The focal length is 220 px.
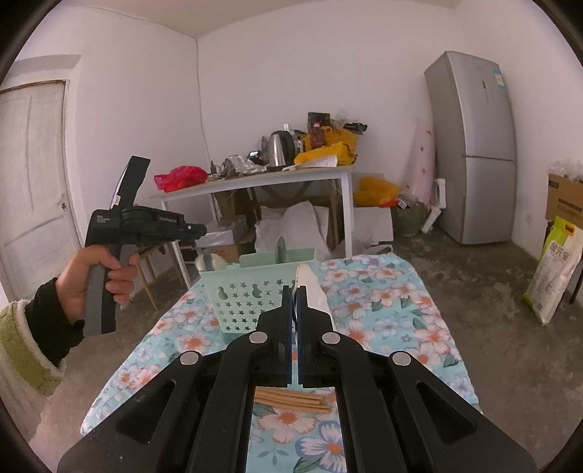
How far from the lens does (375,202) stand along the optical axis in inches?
72.37

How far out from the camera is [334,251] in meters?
1.602

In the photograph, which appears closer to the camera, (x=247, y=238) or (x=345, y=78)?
(x=247, y=238)

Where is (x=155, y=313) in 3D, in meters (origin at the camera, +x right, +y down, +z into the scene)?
(-0.950, 0.492, 1.214)

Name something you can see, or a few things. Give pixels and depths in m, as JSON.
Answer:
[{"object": "table", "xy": [383, 313], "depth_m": 0.371}, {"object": "basket", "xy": [251, 291], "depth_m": 0.323}]

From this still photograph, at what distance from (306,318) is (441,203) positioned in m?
2.140

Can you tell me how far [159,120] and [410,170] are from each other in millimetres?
2484

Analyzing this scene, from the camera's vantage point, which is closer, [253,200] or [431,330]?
[431,330]

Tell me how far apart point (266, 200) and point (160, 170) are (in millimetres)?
1103

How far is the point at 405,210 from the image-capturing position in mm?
1736

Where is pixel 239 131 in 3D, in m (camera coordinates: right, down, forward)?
(-0.632, -1.171, 2.179)

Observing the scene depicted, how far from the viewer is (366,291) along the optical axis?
43.8 cm

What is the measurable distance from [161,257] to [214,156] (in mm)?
1318

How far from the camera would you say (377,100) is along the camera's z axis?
69.03 inches

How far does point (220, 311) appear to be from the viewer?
1.132ft

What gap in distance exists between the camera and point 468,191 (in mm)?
1325

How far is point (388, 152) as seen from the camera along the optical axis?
1936mm

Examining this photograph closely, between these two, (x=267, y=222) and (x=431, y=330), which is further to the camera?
(x=267, y=222)
